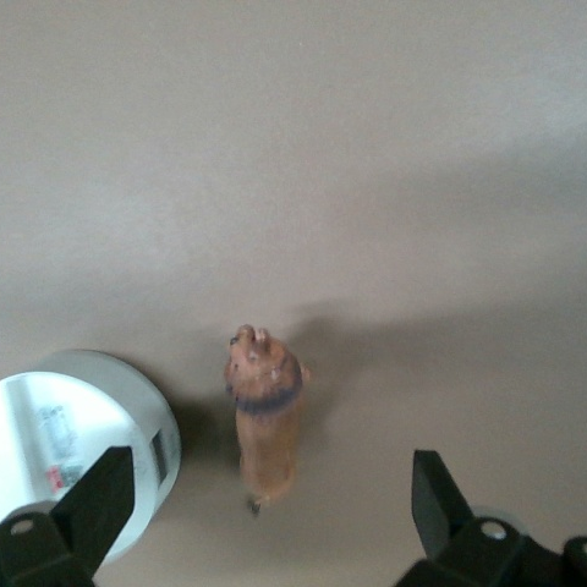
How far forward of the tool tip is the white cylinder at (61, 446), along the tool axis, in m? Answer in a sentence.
Along the gripper's pointing direction, the white cylinder at (61, 446) lies ahead of the fingertips by 0.089 metres.
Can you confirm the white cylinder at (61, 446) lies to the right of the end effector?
no
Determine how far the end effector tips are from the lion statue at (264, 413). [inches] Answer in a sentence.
Measured at the fingertips, my distance to the lion statue at (264, 413) is 1.6 inches.
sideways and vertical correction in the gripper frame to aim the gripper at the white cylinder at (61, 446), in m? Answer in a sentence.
To center the white cylinder at (61, 446) on the tool axis, the gripper moves 0.121 metres to the left and 0.026 metres down.
